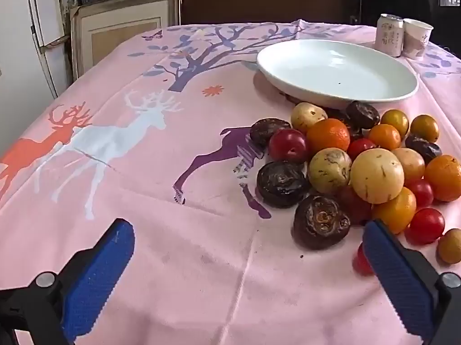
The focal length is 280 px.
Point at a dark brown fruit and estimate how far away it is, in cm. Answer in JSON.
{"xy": [263, 129], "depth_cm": 28.4}
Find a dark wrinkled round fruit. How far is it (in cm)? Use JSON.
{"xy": [320, 225], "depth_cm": 19.0}
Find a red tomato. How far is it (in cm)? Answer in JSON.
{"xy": [426, 226], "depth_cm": 17.8}
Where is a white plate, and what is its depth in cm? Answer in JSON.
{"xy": [328, 74], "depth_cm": 43.4}
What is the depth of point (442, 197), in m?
0.208
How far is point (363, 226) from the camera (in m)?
0.207
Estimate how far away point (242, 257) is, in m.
0.191
